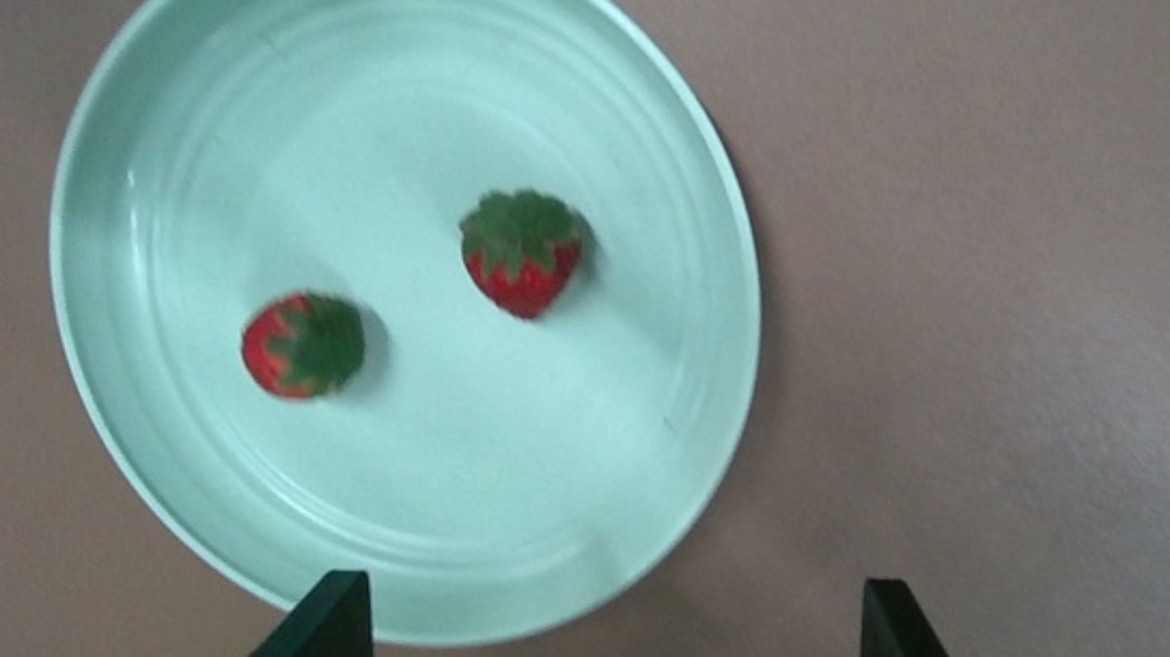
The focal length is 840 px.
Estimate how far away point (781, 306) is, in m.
0.24
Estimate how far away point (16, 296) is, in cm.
26.6
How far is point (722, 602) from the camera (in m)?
0.26
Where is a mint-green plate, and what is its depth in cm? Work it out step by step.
Position in the image: (686, 147)
Opposite edges: (59, 164), (753, 390)
Apparent size = sqrt((753 - 59)^2 + (390 - 164)^2) = 730 px
Real size ≈ 19.8 cm
Distance from the camera = focal length * real size / apparent size = 840 * 19.8 / 730 = 22.8 cm
